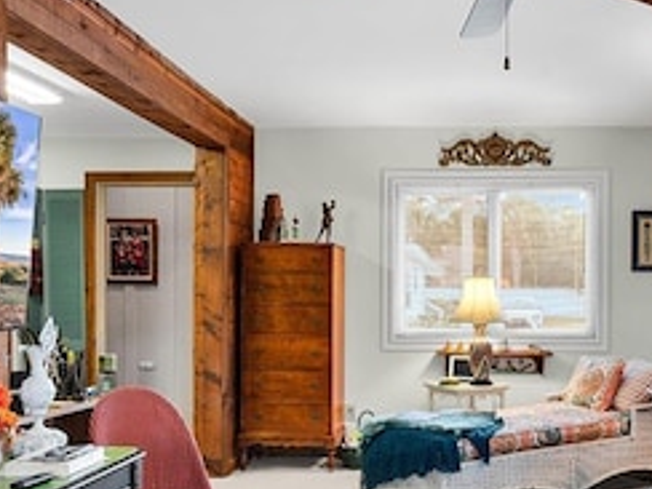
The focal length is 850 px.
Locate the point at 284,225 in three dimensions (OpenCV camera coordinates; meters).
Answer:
(-0.29, -0.13, 6.66)

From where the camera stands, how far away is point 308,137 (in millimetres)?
6702

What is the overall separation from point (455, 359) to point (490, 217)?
1.13 metres

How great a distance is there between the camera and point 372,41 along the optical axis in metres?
4.43

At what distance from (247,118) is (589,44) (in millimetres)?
2854

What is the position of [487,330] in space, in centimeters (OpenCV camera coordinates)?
(125, 66, 636)

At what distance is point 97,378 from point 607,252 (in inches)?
154

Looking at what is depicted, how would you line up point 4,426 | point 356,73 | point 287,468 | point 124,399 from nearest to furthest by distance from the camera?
point 4,426
point 124,399
point 356,73
point 287,468

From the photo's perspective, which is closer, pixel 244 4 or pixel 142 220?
pixel 244 4

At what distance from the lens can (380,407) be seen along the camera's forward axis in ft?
21.3

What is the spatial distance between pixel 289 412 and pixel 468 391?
4.26ft

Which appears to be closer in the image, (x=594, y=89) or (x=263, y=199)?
(x=594, y=89)

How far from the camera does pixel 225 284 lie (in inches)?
236

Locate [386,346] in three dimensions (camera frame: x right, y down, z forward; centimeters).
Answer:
(48, 79, 650)

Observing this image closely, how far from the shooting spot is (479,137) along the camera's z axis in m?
6.49

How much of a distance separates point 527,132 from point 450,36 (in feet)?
7.68

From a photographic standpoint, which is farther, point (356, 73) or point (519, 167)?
point (519, 167)

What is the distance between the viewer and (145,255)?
22.1 ft

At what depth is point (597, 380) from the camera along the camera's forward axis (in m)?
5.22

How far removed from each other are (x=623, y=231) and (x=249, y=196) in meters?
2.87

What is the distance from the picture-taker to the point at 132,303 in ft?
22.2

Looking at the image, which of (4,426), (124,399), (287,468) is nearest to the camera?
(4,426)

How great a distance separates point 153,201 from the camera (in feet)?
22.2
